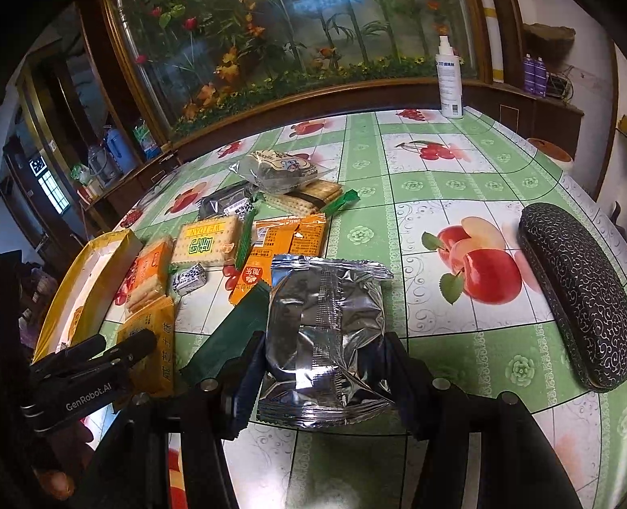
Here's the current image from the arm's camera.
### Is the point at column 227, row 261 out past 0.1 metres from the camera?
yep

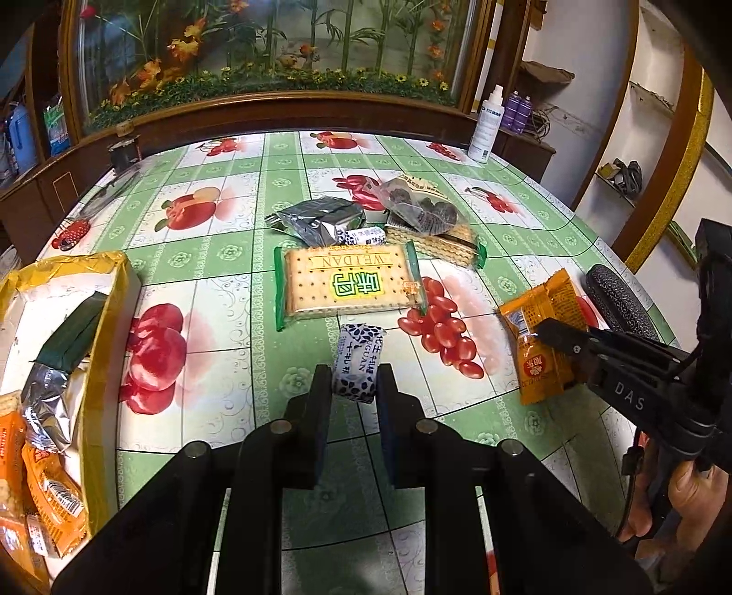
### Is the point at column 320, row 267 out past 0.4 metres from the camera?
nope

